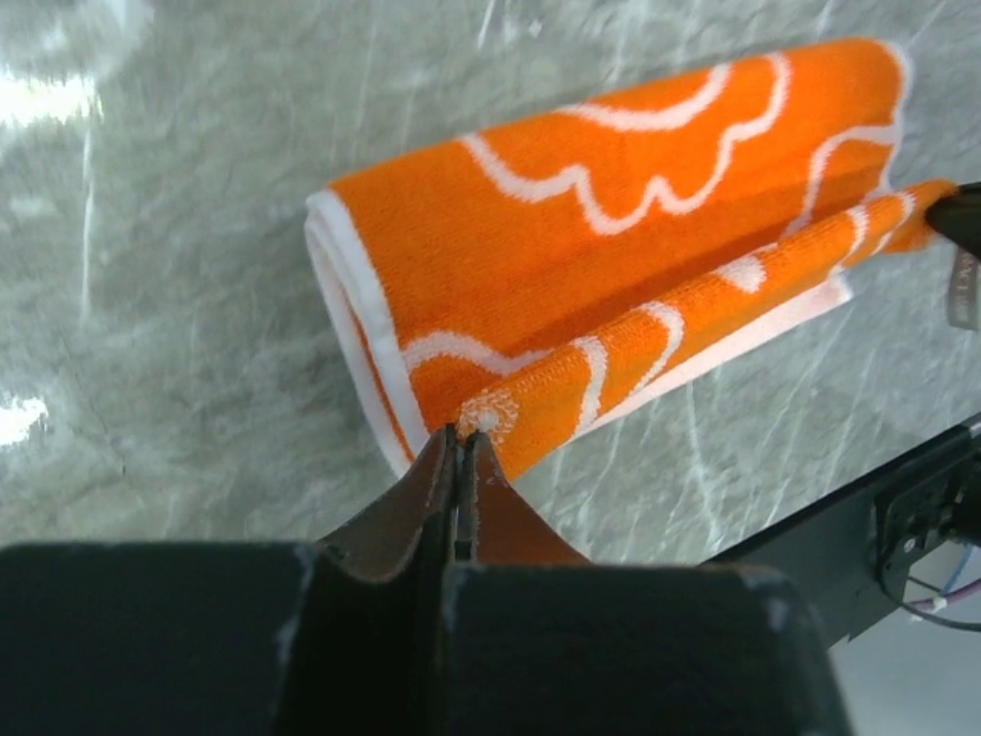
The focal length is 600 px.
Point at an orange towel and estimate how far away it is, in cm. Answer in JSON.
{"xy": [515, 272], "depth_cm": 19.4}
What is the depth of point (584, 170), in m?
0.199
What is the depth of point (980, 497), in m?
0.416
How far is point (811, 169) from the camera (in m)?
0.247
